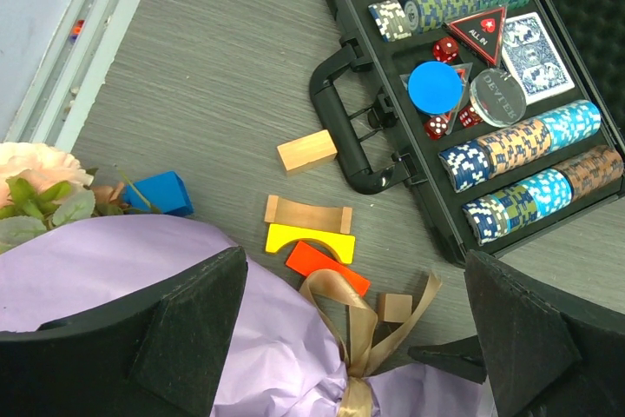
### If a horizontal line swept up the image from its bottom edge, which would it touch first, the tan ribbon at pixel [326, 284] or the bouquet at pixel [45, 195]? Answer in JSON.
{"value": "the tan ribbon"}

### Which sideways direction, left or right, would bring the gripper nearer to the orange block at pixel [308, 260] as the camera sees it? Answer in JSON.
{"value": "left"}

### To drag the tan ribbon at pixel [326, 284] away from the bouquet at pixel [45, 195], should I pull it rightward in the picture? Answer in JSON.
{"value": "yes"}

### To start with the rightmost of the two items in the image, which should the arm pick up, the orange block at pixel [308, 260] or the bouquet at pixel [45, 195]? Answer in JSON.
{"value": "the orange block"}

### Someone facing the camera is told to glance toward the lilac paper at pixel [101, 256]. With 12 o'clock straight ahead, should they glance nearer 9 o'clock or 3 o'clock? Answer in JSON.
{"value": "3 o'clock"}

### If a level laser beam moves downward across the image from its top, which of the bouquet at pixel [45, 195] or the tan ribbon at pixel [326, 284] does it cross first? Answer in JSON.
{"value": "the bouquet"}

